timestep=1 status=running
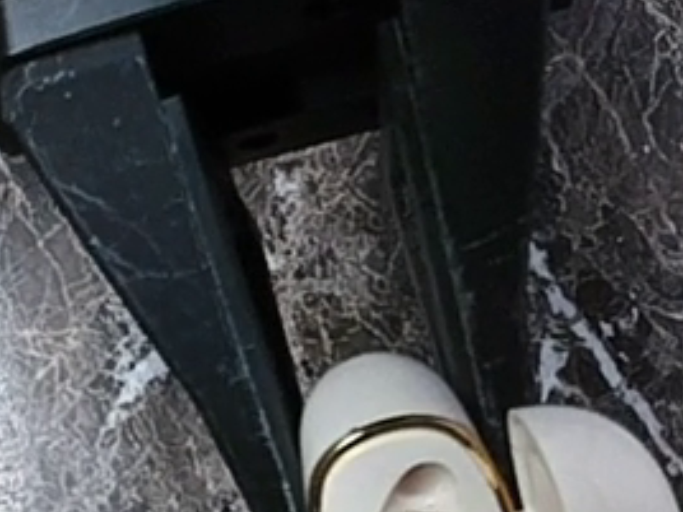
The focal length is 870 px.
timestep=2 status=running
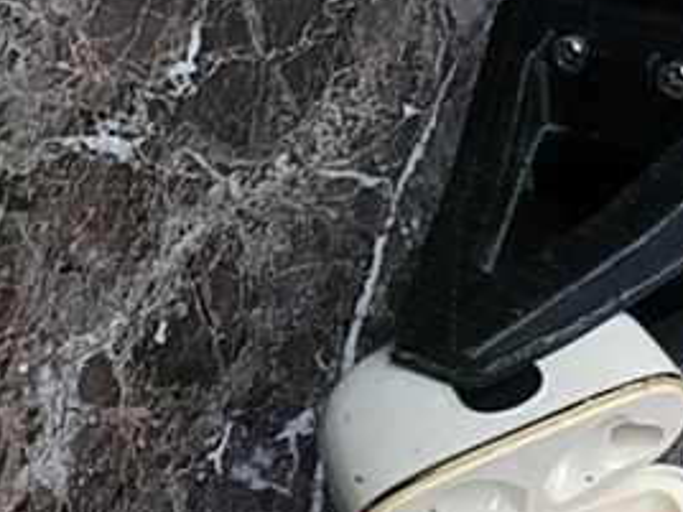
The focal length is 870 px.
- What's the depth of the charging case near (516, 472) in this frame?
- About 11.3 centimeters
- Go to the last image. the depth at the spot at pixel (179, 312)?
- About 29.6 centimeters
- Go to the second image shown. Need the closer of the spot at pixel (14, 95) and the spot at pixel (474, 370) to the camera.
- The spot at pixel (474, 370)
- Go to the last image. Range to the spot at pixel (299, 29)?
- About 35.1 centimeters
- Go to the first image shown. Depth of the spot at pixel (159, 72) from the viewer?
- About 11.1 centimeters
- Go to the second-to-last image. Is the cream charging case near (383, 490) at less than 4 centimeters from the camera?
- Nope
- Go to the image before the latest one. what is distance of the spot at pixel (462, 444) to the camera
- About 9.2 centimeters
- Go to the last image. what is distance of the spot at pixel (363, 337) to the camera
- About 35.0 centimeters
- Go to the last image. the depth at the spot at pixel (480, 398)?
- About 11.6 centimeters
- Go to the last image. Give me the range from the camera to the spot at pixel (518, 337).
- About 11.7 centimeters
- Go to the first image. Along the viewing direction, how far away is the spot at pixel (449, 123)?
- About 10.0 centimeters
